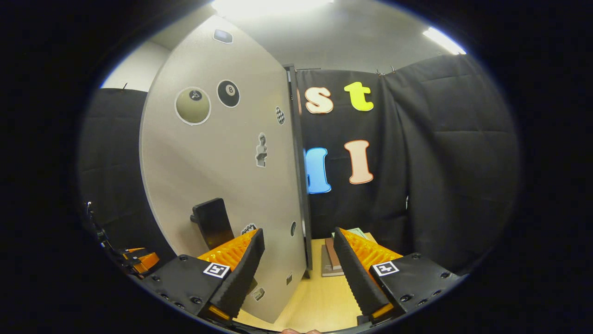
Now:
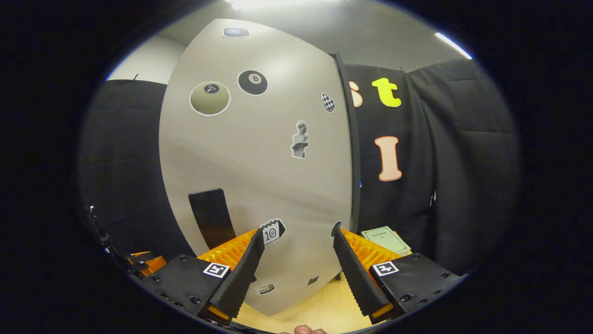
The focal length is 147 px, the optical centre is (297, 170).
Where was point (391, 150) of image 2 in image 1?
[362, 154]
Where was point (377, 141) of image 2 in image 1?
[347, 145]
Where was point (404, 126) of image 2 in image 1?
[376, 130]
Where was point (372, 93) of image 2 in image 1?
[344, 98]
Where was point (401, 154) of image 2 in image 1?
[373, 157]
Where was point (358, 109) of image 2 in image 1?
[328, 115]
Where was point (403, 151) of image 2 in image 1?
[375, 154]
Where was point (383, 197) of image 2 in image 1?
[354, 200]
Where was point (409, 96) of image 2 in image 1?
[383, 98]
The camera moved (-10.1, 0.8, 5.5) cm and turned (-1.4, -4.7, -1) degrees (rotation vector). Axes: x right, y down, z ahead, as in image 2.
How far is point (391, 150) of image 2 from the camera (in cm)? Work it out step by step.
In image 1: (362, 154)
Lens distortion: too large to triangulate
Depth: about 77.5 cm
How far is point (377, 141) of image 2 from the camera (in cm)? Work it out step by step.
In image 1: (347, 145)
Lens distortion: too large to triangulate
Depth: about 78.8 cm
